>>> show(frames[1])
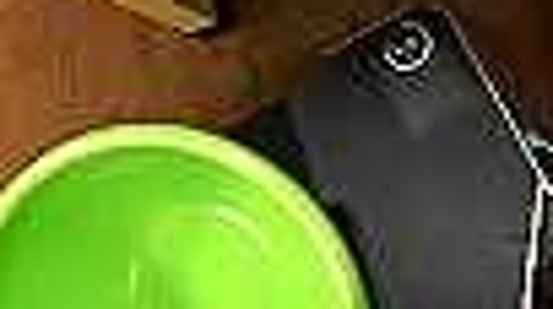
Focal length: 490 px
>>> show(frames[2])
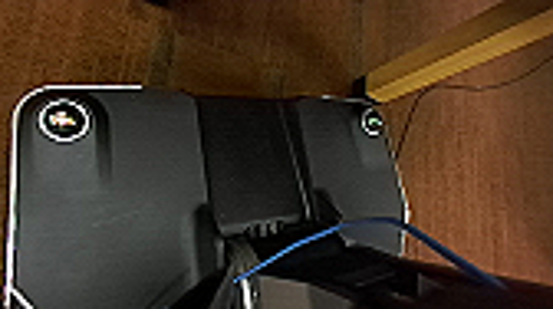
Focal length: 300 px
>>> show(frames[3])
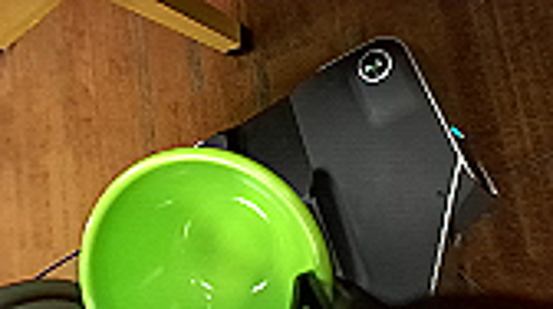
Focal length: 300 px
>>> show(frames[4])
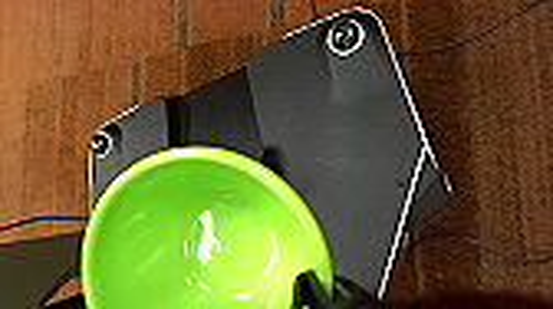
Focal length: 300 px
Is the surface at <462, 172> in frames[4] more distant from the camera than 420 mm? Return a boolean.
true
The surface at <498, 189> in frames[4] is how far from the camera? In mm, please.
602 mm
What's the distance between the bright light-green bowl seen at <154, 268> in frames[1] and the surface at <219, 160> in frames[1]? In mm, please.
52 mm
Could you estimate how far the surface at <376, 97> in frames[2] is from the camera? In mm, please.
961 mm
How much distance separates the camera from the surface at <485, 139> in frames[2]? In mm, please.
1423 mm
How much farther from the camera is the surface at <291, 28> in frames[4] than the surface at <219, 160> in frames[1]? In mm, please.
638 mm
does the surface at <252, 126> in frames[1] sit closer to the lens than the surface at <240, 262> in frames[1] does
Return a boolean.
false
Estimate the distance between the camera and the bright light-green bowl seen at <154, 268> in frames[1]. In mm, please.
174 mm
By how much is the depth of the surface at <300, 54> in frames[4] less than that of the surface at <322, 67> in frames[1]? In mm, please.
135 mm
